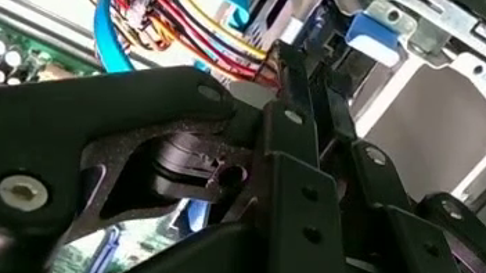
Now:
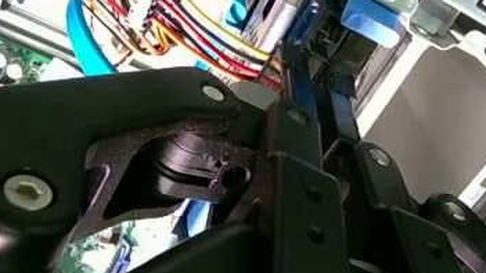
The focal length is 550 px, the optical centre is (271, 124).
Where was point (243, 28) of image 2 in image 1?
[244, 31]
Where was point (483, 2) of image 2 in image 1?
[476, 29]
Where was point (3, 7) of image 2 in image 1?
out of view
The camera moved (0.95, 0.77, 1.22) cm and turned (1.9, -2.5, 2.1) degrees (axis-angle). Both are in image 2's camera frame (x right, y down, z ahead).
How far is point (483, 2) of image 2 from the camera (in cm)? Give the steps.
In image 1: (476, 29)
Lens distortion: small
Without the rotation = (476, 29) rotated by (-1.9, 2.5, -2.1) degrees = (499, 38)
Shift in y = 38 - 2 = 36 px
Pixels from centre = 38 - 124 = -86 px
Depth = (focal length * move down - pixels from centre * move ahead) / shift = (550 * 0.77 - (-86) * 1.22) / 36 = (423.5 - (-104.92)) / 36 = 528.42 / 36 = 14.7 cm
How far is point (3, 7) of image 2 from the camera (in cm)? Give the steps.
In image 1: out of view, so can't triangulate
Depth by eye ≈ 29.8 cm
